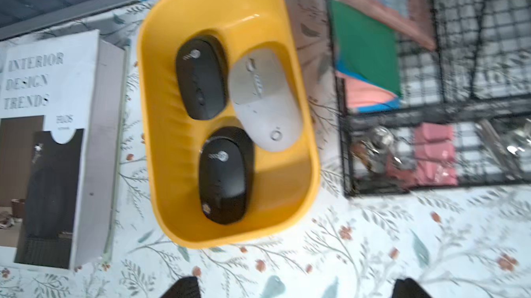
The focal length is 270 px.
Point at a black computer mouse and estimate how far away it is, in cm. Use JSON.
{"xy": [200, 61], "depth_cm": 29.6}
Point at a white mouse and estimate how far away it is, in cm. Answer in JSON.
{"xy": [266, 108], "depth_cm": 26.3}
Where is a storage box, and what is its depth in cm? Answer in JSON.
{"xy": [52, 168], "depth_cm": 32.0}
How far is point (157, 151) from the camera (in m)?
0.26
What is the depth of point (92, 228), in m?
0.31
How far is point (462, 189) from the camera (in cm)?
24.9
